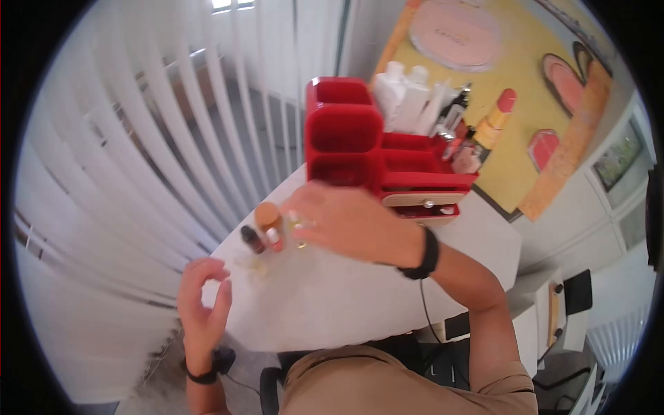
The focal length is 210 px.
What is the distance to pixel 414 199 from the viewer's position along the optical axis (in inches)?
15.67

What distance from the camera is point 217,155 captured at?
61.9 centimetres

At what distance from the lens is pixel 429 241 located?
238mm

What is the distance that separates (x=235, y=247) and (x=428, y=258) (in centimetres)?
37.4

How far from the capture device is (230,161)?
0.704 metres

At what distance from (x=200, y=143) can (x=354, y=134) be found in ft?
1.675

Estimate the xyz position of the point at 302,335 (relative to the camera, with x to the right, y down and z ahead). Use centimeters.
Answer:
(-7.4, 23.5, 37.0)

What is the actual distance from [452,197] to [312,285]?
1.144 feet

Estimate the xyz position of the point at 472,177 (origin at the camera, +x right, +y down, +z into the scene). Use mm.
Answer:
(277, -83, 377)

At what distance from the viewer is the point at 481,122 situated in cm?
63.5

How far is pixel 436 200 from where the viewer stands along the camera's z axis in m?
0.409

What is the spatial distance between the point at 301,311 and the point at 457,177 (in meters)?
0.411

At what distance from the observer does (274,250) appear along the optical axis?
16.43 inches

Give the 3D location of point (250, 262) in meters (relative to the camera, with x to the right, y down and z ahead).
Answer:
(-0.183, 0.092, 0.400)

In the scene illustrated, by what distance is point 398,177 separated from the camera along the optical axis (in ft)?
1.160

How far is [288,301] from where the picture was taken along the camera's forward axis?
1.272 feet
